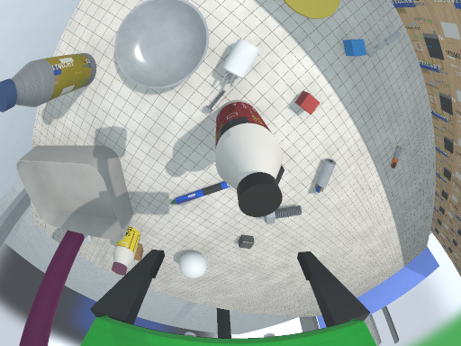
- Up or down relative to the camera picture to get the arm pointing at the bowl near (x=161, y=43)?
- Judging by the wrist camera, the tool tip reaches alignment with the bowl near (x=161, y=43) by moving up.
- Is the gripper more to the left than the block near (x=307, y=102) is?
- Yes
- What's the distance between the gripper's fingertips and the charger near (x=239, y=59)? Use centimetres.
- The charger near (x=239, y=59) is located 20.1 cm from the end effector's fingertips.
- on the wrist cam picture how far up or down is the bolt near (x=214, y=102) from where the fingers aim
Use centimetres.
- In the gripper frame, the vertical correction needed to align with the bolt near (x=214, y=102) is 12.3 cm up.
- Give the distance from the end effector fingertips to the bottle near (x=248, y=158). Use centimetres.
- The Euclidean distance from the gripper fingertips to the bottle near (x=248, y=158) is 7.6 cm.
